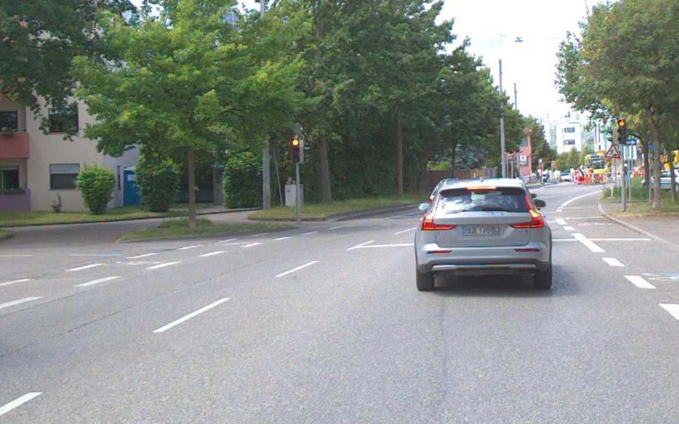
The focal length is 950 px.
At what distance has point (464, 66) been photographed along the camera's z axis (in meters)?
56.6

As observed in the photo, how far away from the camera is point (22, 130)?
4983 centimetres

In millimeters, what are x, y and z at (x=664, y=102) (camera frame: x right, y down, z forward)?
(10640, -3430, 30275)

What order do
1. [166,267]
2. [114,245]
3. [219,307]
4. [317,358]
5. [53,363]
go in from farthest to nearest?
[114,245] → [166,267] → [219,307] → [53,363] → [317,358]

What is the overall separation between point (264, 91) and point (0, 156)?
21.9 meters

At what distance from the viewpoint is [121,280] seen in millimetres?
17888

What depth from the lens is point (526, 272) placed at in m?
12.8

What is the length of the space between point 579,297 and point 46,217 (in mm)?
38663

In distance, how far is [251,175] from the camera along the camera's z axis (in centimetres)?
5173

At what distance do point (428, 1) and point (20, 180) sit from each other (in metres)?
24.5

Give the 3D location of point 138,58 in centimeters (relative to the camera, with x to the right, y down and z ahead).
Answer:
(-646, -475, 3135)

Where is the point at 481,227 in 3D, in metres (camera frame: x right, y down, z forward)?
(1.84, 0.19, 12.22)

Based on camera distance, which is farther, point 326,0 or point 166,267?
point 326,0

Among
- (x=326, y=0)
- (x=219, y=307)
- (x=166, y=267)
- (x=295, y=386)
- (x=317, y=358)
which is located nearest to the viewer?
(x=295, y=386)

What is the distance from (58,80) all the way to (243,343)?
29608 millimetres

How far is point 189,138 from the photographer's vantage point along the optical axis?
103 feet

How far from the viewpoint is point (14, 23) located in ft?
100

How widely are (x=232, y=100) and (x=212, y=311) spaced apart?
66.2 ft

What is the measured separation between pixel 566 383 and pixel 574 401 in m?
0.56

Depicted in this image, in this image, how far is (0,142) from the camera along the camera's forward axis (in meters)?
48.5

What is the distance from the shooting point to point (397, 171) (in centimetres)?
6664

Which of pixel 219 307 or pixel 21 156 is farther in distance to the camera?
pixel 21 156

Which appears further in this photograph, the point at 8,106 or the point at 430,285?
the point at 8,106
